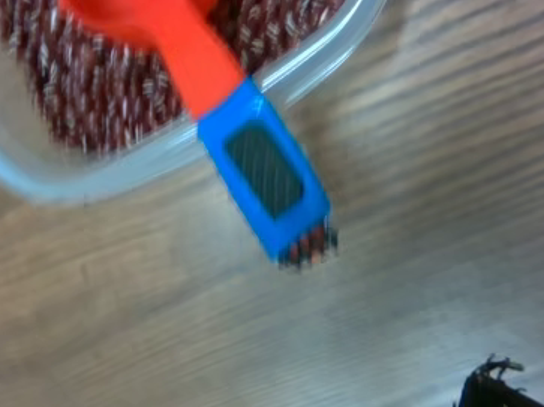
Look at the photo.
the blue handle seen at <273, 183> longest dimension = 4 cm
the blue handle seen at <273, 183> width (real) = 2 cm
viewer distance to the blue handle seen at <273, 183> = 13 cm
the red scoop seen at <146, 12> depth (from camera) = 15 cm
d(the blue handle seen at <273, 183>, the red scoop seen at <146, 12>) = 7 cm
